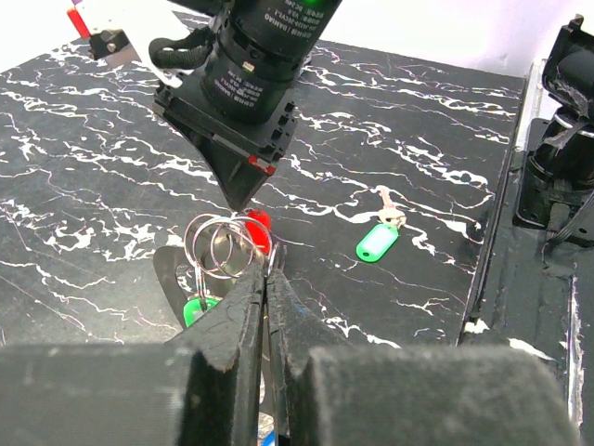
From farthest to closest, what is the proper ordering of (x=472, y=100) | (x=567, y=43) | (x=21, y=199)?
(x=472, y=100), (x=21, y=199), (x=567, y=43)

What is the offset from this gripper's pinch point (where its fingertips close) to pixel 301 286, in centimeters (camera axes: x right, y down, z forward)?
(1.5, 3.2, 17.5)

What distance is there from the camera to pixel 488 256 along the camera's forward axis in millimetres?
355

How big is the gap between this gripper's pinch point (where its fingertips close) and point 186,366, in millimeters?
113

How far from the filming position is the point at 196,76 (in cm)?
26.7

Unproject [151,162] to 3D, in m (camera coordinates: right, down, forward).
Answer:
(-0.160, -0.067, 0.433)

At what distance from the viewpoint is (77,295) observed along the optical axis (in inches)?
12.11

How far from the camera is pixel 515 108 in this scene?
538mm

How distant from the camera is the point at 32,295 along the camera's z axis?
1.002 feet

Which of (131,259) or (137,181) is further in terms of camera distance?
(137,181)

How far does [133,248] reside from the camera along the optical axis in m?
0.345

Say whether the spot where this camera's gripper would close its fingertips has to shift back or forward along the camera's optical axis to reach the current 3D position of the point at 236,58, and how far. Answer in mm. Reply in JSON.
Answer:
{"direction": "forward", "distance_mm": 92}

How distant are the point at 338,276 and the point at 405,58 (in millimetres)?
454

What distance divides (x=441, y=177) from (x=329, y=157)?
0.392 ft

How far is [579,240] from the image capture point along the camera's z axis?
36.8 cm

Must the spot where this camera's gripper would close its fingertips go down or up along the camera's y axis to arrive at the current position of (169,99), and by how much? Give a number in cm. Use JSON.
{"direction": "up", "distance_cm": 9.9}

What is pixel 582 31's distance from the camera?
33.8 cm

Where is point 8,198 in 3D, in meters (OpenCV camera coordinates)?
(-0.291, -0.025, 0.384)

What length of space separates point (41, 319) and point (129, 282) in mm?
69

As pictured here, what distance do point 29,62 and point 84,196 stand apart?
14.93 inches

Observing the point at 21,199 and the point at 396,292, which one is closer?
the point at 396,292

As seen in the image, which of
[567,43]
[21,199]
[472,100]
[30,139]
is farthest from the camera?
[472,100]

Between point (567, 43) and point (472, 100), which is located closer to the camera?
point (567, 43)

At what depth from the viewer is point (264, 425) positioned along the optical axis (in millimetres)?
246

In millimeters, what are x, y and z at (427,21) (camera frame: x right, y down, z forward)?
(203, -314, 640)

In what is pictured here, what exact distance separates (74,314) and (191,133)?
0.165 meters

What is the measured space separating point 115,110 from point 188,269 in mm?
297
